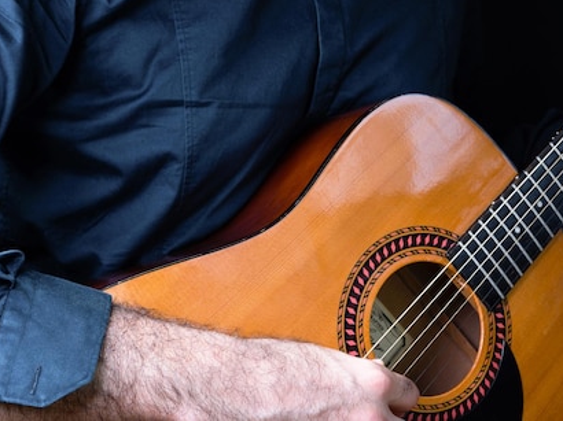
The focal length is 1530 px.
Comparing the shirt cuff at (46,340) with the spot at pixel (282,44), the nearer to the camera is the shirt cuff at (46,340).
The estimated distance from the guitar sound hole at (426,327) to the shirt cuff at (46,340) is 1.1ft.
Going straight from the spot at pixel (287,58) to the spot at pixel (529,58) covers 1.5ft.
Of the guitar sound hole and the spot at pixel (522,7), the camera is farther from the spot at pixel (522,7).
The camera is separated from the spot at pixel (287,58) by 4.1ft.
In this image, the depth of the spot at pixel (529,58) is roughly 5.4ft.
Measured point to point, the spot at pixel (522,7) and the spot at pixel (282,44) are 1.5ft apart.
